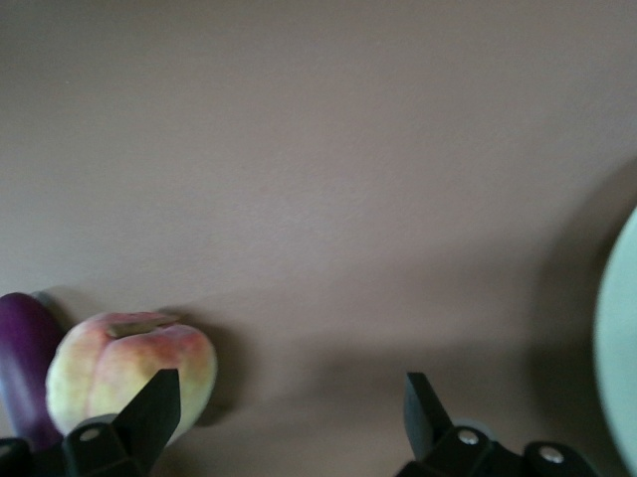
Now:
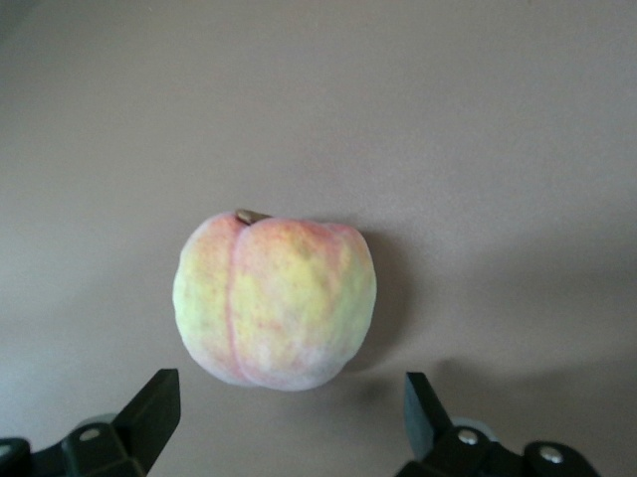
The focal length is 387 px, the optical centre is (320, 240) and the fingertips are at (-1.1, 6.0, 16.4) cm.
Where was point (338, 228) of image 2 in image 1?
[186, 342]
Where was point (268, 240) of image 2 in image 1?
[124, 360]
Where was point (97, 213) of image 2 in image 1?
out of view
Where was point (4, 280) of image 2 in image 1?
out of view
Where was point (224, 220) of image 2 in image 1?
[96, 332]
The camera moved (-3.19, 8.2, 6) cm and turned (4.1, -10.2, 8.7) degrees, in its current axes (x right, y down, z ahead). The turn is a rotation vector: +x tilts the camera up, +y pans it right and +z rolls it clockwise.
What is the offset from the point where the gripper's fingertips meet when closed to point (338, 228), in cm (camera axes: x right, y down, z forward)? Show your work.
Match in image 1: (186, 342)
Lens distortion: small
With the camera's turn undone = (186, 342) rotated by (-4.1, 10.2, -8.7) degrees = (275, 381)
Disparity in y = 381 - 228 = 153 px
Pixels from centre = 381 - 240 = 141 px
Depth = (focal length · move down - pixels from centre · move ahead) / disparity = (387 · 8.2 - 141 · 6) / 153 = (3173.4 - 846) / 153 = 2327.4 / 153 = 15.2 cm
Right of the camera = (x - centre x) · depth / focal length = (338 - 320) · 15.2 / 387 = 0.7 cm
Down from the camera = (y - centre y) · depth / focal length = (228 - 240) · 15.2 / 387 = -0.5 cm
Offset = (right, down, depth) - fingertips = (0.7, -0.5, 15.2) - (-1.1, 6.0, 16.4) = (1.8, -6.5, -1.2) cm
Between the fingers? no
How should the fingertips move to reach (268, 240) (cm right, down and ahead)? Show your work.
Match in image 1: (124, 360)
Lens distortion: small
With the camera's turn undone = (124, 360) rotated by (-4.1, 10.2, -8.7) degrees = (221, 404)
Disparity in y = 404 - 240 = 164 px
Pixels from centre = 404 - 240 = 164 px
Depth = (focal length · move down - pixels from centre · move ahead) / disparity = (387 · 8.2 - 164 · 6) / 164 = (3173.4 - 984) / 164 = 2189.4 / 164 = 13.4 cm
Right of the camera = (x - centre x) · depth / focal length = (268 - 320) · 13.4 / 387 = -1.8 cm
Down from the camera = (y - centre y) · depth / focal length = (240 - 240) · 13.4 / 387 = 0.0 cm
Offset = (right, down, depth) - fingertips = (-1.8, 0.0, 13.4) - (-1.1, 6.0, 16.4) = (-0.7, -6.0, -3.0) cm
Between the fingers? no
